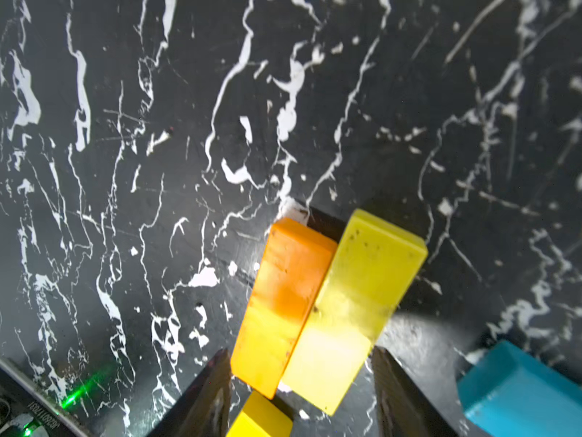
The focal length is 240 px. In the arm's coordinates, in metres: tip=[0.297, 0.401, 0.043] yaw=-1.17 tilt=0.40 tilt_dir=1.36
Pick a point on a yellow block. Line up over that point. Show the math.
Yellow block: pixel (380, 255)
Where the gripper would land: (314, 338)
Gap right in the picture ≈ 0.024 m
Gap up in the picture ≈ 0.040 m
Picture right, in the arm's axes = (cos(yaw), sin(yaw)) = (cos(-1.17), sin(-1.17)) = (0.390, -0.921)
Picture up, in the arm's axes = (-sin(yaw), cos(yaw)) = (0.921, 0.390)
Move = gap right · picture right + gap up · picture up = 0.024 · (0.390, -0.921) + 0.040 · (0.921, 0.390) = (0.046, -0.007) m
New position = tip + move = (0.297, 0.401) + (0.046, -0.007) = (0.343, 0.394) m
Distance to move = √(0.046² + (-0.007)²) = 0.047 m
Lined up already (within 0.02 m)? 0.047 ≥ 0.02, so no
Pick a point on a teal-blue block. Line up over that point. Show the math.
Teal-blue block: pixel (518, 399)
Where the gripper would land: (314, 338)
Gap right in the picture ≈ 0.075 m
Gap up in the picture ≈ -0.003 m
Picture right, in the arm's axes = (cos(yaw), sin(yaw)) = (cos(-1.17), sin(-1.17)) = (0.390, -0.921)
Picture up, in the arm's axes = (-sin(yaw), cos(yaw)) = (0.921, 0.390)
Move = gap right · picture right + gap up · picture up = 0.075 · (0.390, -0.921) + (-0.003) · (0.921, 0.390) = (0.026, -0.070) m
New position = tip + move = (0.297, 0.401) + (0.026, -0.070) = (0.323, 0.331) m
Distance to move = √(0.026² + (-0.070)²) = 0.075 m
Lined up already (within 0.02 m)? 0.075 ≥ 0.02, so no
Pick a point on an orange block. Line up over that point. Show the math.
Orange block: pixel (300, 252)
Where the gripper would land: (314, 338)
Gap right in the picture ≈ -0.007 m
Gap up in the picture ≈ 0.037 m
Picture right, in the arm's axes = (cos(yaw), sin(yaw)) = (cos(-1.17), sin(-1.17)) = (0.390, -0.921)
Picture up, in the arm's axes = (-sin(yaw), cos(yaw)) = (0.921, 0.390)
Move = gap right · picture right + gap up · picture up = -0.007 · (0.390, -0.921) + 0.037 · (0.921, 0.390) = (0.031, 0.021) m
New position = tip + move = (0.297, 0.401) + (0.031, 0.021) = (0.328, 0.422) m
Distance to move = √(0.031² + 0.021²) = 0.037 m
Lined up already (within 0.02 m)? 0.037 ≥ 0.02, so no
